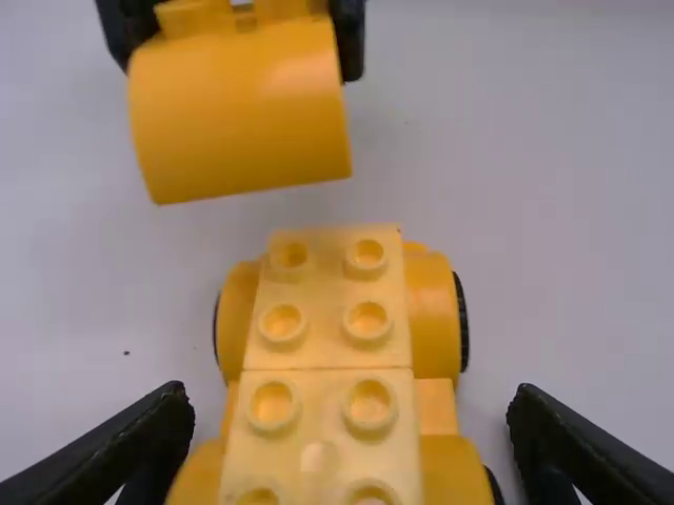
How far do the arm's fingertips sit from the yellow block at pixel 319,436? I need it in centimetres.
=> 2.9 centimetres.
